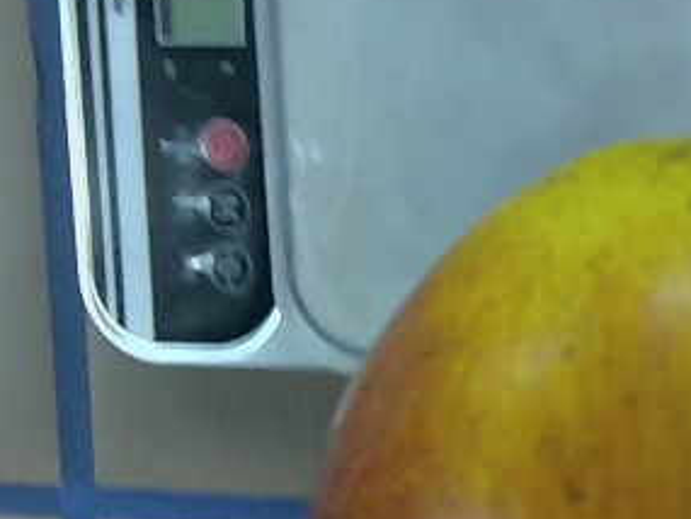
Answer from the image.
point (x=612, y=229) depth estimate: 5.3 in
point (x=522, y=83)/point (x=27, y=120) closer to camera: point (x=522, y=83)
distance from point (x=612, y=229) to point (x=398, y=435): 1.4 in
